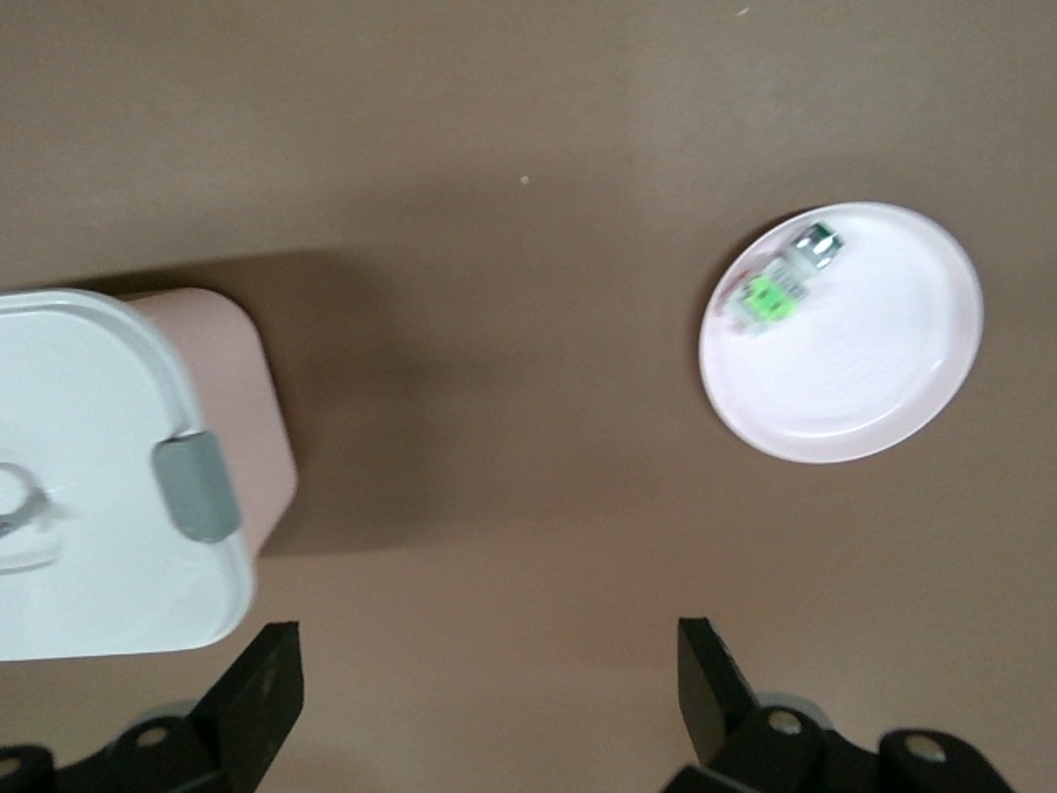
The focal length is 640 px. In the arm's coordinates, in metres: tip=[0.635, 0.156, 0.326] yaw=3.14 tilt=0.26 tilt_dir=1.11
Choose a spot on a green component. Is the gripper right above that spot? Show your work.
Green component: at (768, 301)
Spot straight below the gripper: (564, 327)
Gap right in the image ≈ 0.137 m
Gap up in the image ≈ 0.026 m
Image right, in the arm's axes = (cos(yaw), sin(yaw)) = (cos(3.14), sin(3.14)) = (-1.000, 0.002)
Image up, in the arm's axes = (-sin(yaw), cos(yaw)) = (-0.002, -1.000)
Move = gap right * image right + gap up * image up = 0.137 * (-1.000, 0.002) + 0.026 * (-0.002, -1.000) = (-0.137, -0.026) m
Goal = tip + move = (0.635, 0.156) + (-0.137, -0.026) = (0.498, 0.130) m
Distance to move = sqrt((-0.137)^2 + (-0.026)^2) = 0.139 m
Lined up (within 0.02 m)? 0.139 >= 0.02, so no
